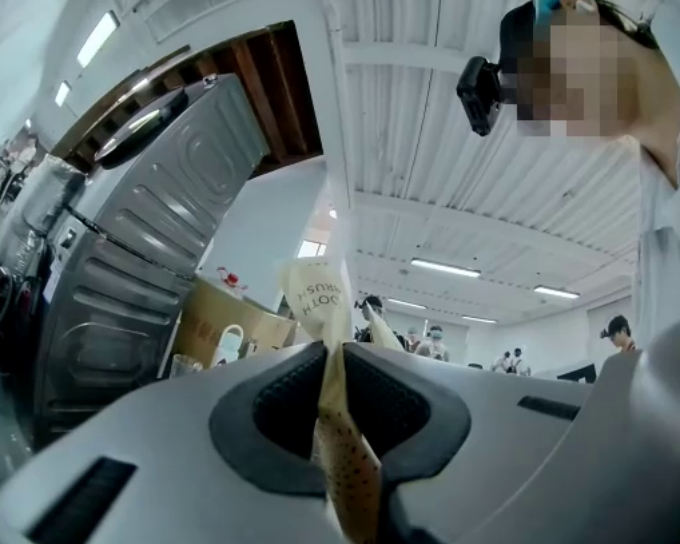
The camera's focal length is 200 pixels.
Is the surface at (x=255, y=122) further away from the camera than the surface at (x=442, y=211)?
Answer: Nope.
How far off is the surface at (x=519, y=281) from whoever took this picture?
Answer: From the lens, the surface at (x=519, y=281) is about 3.56 metres away.
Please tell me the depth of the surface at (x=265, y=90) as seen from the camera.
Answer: The scene depth at the surface at (x=265, y=90) is 1.20 metres.
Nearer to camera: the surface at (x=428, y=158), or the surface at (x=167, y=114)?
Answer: In the comparison between the surface at (x=428, y=158) and the surface at (x=167, y=114), the closer to the camera is the surface at (x=167, y=114).
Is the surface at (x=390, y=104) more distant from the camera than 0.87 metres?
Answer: Yep.
